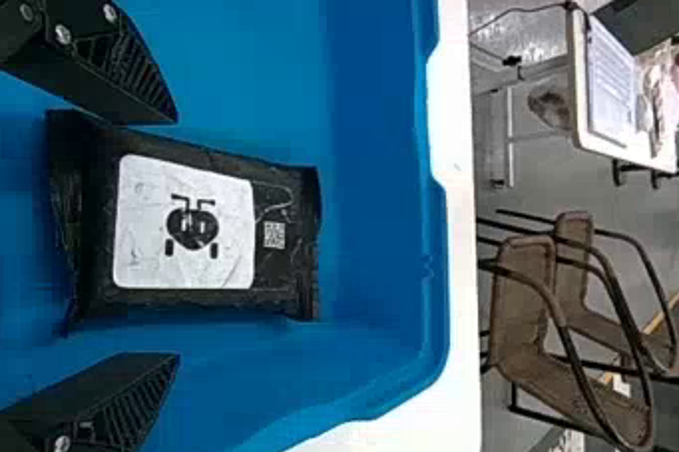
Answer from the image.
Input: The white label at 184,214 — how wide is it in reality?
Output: Around 68 mm.
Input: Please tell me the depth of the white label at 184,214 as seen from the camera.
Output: Around 200 mm.
